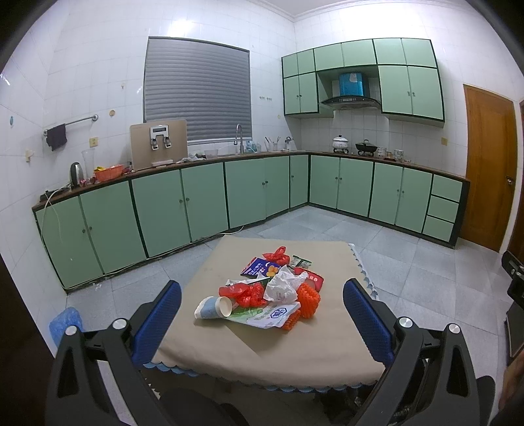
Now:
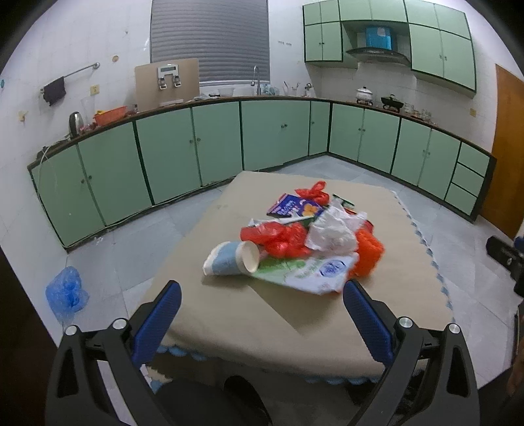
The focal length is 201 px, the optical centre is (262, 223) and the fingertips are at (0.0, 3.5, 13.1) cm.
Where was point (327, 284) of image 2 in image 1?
[271, 323]
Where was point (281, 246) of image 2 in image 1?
[246, 299]
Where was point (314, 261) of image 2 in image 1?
[269, 308]
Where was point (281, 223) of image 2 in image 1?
[246, 284]
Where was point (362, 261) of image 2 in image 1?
[303, 307]
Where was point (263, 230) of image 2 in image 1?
[233, 289]
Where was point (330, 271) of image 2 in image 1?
[276, 315]
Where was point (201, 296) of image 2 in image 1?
[194, 333]
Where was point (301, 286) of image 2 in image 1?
[256, 324]
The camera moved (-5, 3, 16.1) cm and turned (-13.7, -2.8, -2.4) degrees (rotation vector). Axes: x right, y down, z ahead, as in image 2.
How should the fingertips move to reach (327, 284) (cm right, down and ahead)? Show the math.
In image 1: (271, 323)
Lens distortion: too large to triangulate
Depth by eye ~ 23.5 cm
Right of the camera ~ 8.2 cm
Down from the camera ~ 7.7 cm
From the fingertips = (right, down, depth) - fingertips = (8.2, 7.7, 23.5) - (0.0, 3.5, 13.1) = (8.2, 4.2, 10.4) cm
Would closing now pinch that exact spot? no
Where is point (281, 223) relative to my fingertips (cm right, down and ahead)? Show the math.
In image 1: (246, 284)
Lens distortion: small
With the camera's turn undone = (246, 284) rotated by (13.7, 2.8, 2.4) degrees = (255, 234)
Parallax in x = 255 - 281 = -26 px
Pixels from centre = 255 - 262 = -7 px
Depth = (focal length * move right - pixels from centre * move ahead) / parallax = (201 * (-5) - (-7) * 16.1) / (-26) = (-1005 - (-112.7)) / (-26) = -892.3 / (-26) = 34.3 cm
Right of the camera = (x - centre x) * depth / focal length = (281 - 262) * 34.3 / 201 = 3.2 cm
Down from the camera = (y - centre y) * depth / focal length = (223 - 223) * 34.3 / 201 = 0.0 cm
From the fingertips = (right, down, depth) - fingertips = (3.2, 0.0, 34.3) - (0.0, 3.5, 13.1) = (3.2, -3.5, 21.2) cm
Would closing now pinch that exact spot? no
